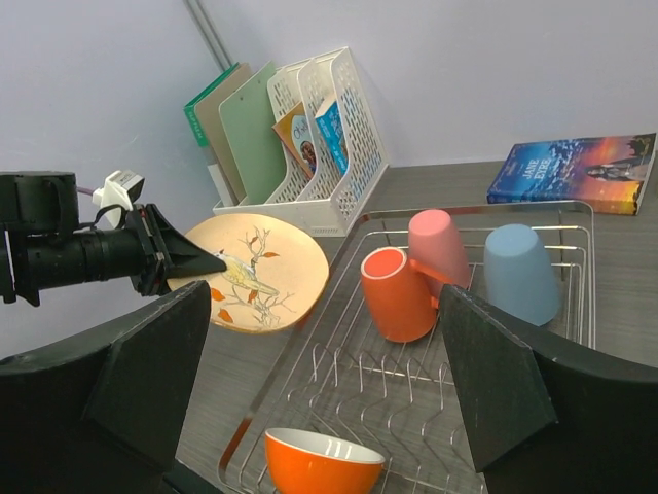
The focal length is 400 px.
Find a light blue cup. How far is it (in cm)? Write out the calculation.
Pixel: (519, 277)
Endpoints: (486, 280), (553, 271)
Size in pixels = sqrt((553 - 486)^2 + (280 - 271)^2) = 68 px
True size ≈ 6.9 cm
Depth = focal length * true size / size in pixels = 400 * 6.9 / 68 = 40.6 cm
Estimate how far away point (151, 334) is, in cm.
10.2
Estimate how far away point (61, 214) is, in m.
0.391
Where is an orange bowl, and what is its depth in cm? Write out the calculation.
Pixel: (306, 462)
Endpoints: (267, 461), (384, 461)
Size in pixels = 384 - 267 = 117 px
True size ≈ 10.5 cm
Depth = focal length * true size / size in pixels = 400 * 10.5 / 117 = 35.9 cm
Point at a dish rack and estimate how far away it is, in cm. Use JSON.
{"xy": [341, 381], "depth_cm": 53.7}
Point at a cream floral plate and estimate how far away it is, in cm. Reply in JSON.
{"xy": [272, 282], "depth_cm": 52.4}
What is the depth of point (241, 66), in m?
0.871
